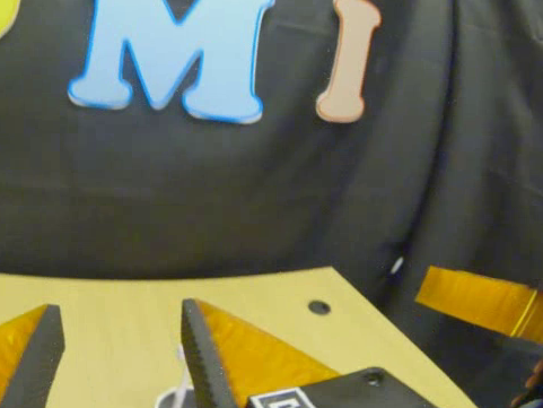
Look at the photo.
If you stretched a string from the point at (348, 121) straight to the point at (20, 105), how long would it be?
66.1 cm
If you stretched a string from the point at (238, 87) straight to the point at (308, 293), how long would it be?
55.8 cm
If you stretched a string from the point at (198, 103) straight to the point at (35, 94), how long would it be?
27.3 cm
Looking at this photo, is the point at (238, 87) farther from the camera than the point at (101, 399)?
yes
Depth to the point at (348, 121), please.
79.0 cm
